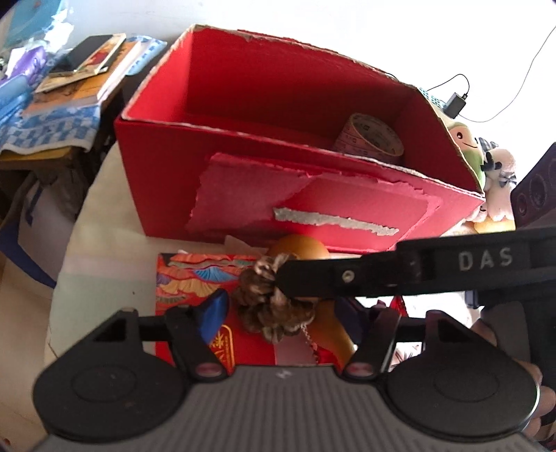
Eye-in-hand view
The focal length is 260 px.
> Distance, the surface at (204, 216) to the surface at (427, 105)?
29.2 cm
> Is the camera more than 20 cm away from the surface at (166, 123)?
no
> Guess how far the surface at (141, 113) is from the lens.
13.6 cm
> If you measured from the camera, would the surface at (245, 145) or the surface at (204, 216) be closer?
the surface at (245, 145)
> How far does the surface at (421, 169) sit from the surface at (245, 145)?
23.7 cm
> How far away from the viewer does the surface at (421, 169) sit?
27.3 cm
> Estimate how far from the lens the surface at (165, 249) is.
21.1 cm
